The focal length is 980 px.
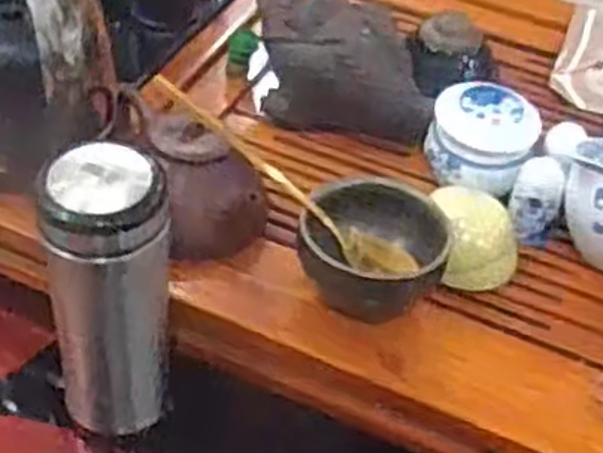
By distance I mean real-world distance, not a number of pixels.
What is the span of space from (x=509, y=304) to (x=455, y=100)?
0.13 metres

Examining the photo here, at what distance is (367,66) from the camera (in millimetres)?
639

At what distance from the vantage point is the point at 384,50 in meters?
0.65

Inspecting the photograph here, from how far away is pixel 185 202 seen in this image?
0.57 m

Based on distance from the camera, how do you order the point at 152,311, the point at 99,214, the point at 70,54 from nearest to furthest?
1. the point at 99,214
2. the point at 152,311
3. the point at 70,54

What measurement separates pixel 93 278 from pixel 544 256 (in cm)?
28.4

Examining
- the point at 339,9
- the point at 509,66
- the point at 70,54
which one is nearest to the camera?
the point at 70,54

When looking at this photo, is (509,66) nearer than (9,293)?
No

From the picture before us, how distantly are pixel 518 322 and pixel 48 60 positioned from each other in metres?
0.31

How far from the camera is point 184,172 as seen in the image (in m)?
0.56

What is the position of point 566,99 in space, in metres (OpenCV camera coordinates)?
(0.196, -0.094, 0.720)

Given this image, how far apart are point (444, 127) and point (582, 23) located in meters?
0.22

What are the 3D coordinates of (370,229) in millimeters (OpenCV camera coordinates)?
(39, 2, 551)

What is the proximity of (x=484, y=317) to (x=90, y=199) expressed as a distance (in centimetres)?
23.7

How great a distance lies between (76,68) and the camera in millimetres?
596

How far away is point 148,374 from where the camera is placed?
546 mm

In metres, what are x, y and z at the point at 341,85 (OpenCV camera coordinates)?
(0.026, -0.092, 0.639)

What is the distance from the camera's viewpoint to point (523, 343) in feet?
1.82

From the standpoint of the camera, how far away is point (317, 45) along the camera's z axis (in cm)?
63.3

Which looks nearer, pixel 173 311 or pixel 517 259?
pixel 173 311

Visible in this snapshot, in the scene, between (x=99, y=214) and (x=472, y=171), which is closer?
(x=99, y=214)

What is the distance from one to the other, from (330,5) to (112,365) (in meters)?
0.28

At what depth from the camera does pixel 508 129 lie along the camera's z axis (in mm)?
612
